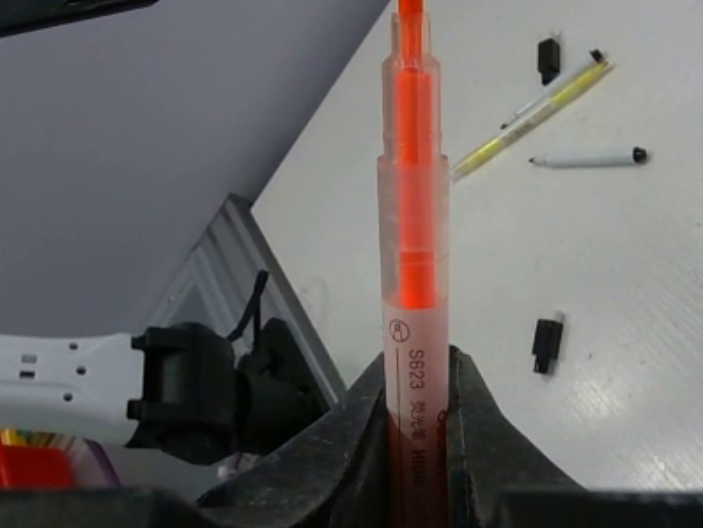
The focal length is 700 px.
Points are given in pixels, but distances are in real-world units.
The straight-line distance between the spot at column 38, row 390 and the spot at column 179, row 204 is 35 centimetres.
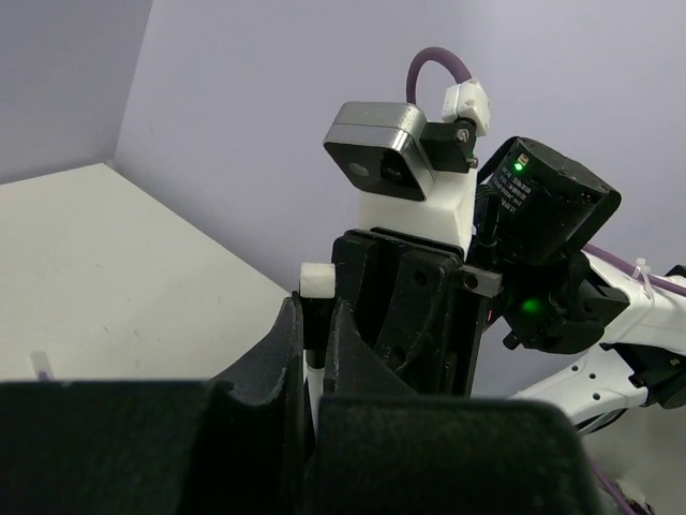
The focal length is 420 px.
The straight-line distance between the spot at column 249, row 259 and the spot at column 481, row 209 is 65 centimetres.
